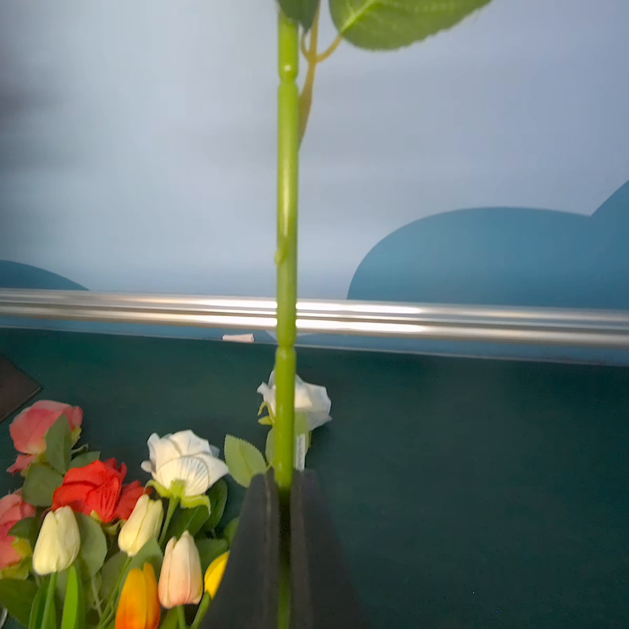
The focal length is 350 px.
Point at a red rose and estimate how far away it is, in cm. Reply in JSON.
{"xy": [93, 490], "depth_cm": 33.8}
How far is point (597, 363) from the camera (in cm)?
45.9
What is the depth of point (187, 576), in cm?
28.6
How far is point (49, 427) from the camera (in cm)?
39.6
